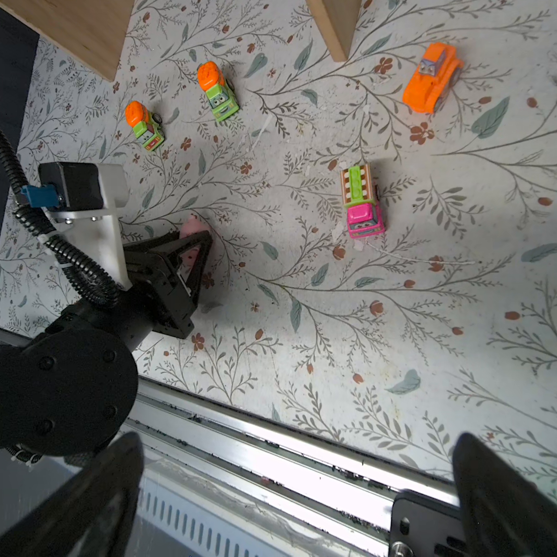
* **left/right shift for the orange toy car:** right 11.0 centimetres
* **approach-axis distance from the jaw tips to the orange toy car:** 21.5 centimetres
